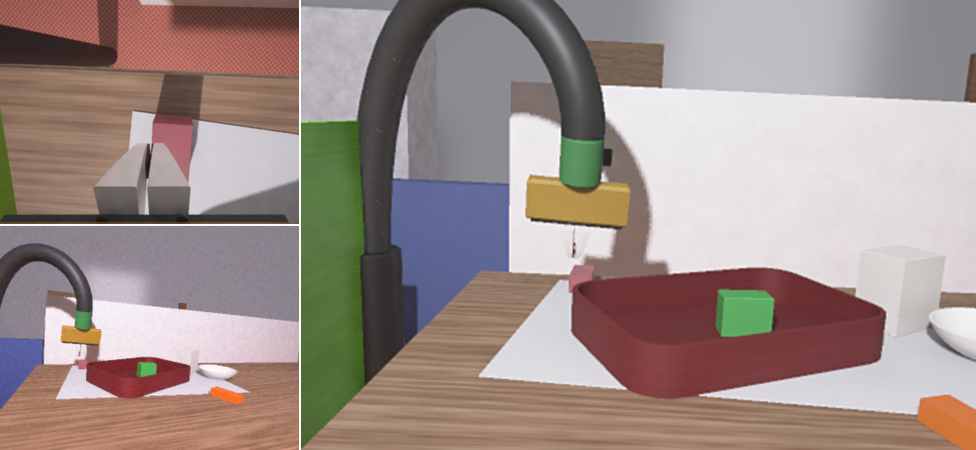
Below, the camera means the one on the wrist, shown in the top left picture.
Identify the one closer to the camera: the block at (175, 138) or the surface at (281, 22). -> the block at (175, 138)
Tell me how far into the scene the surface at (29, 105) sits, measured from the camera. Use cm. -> 18.8 cm
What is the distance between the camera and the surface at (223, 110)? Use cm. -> 16.5 cm
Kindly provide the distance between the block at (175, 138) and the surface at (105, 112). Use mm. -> 69 mm
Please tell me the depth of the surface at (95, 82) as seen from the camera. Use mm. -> 174 mm
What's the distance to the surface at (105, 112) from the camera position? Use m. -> 0.180 m
